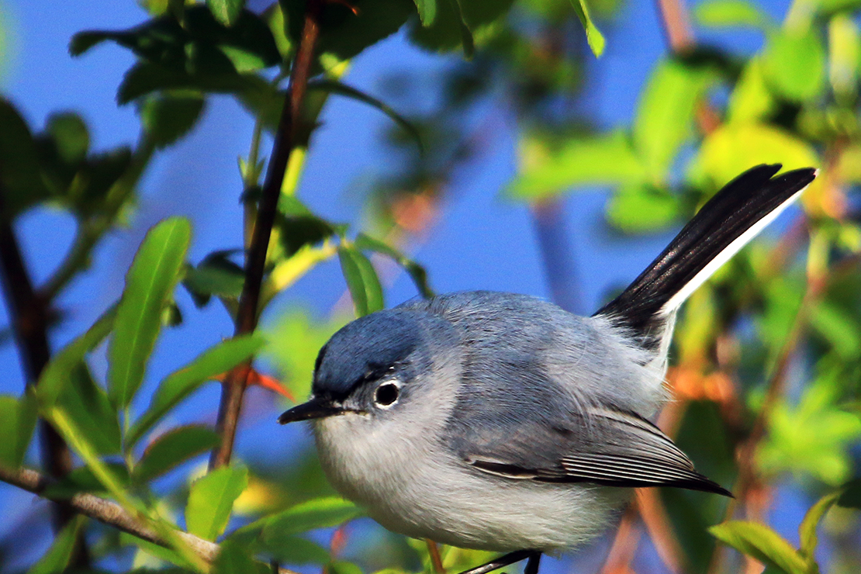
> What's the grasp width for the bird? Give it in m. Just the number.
0.04
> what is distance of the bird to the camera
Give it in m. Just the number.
0.25
